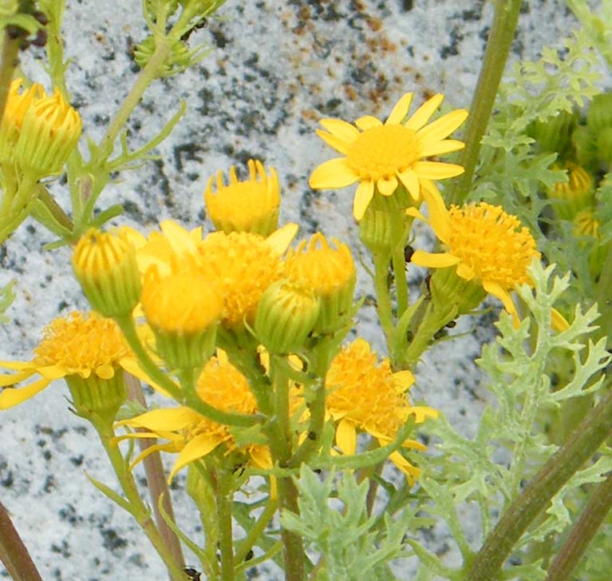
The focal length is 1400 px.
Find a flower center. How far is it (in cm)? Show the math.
Location: (491, 244)
Endpoints: (450, 209), (529, 279)
Size in pixels = sqrt((529 - 450)**2 + (279 - 209)**2) = 106 px
Actual size ~ 1.2 cm
Depth = focal length * actual size / size in pixels = 1400 * 1.2 / 106 = 15.8 cm
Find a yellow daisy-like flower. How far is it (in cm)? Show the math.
Location: (388, 152)
Endpoints: (310, 176), (467, 115)
Size in pixels = sqrt((467 - 310)**2 + (176 - 115)**2) = 168 px
Actual size ~ 1.9 cm
Depth = focal length * actual size / size in pixels = 1400 * 1.9 / 168 = 15.8 cm
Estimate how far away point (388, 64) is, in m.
0.206
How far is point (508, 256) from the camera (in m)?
0.158
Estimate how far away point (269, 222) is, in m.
0.141
